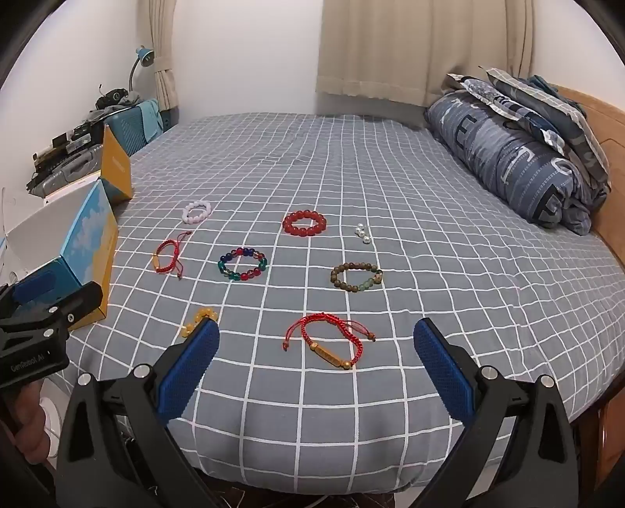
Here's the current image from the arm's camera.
Query: Can you see the checked bedsheet? Return a boolean.
Result: True
Query: Find the depth of point (225, 77). Measure in cm. Just the number.
Result: 97.1
Query: Estimate the distance from the camera to point (389, 134). Measure in cm. Just the number.
Result: 96.3
